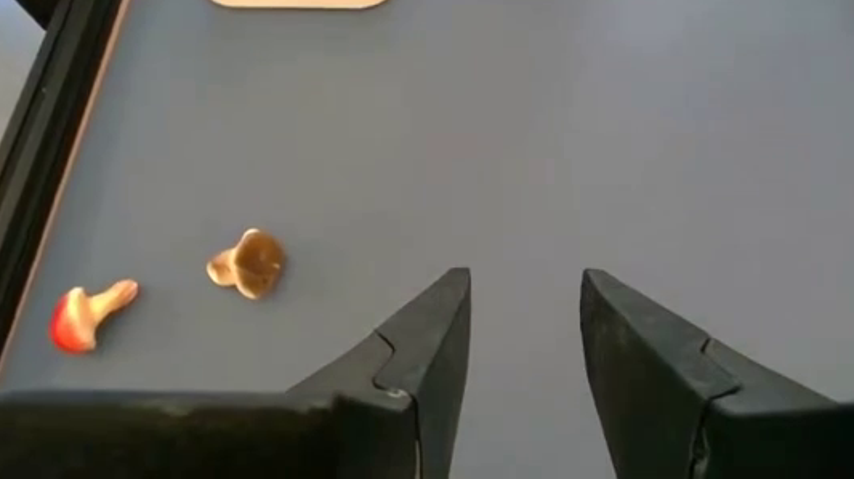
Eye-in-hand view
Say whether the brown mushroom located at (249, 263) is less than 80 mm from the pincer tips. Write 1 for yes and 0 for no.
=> 0
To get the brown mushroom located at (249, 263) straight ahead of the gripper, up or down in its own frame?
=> down
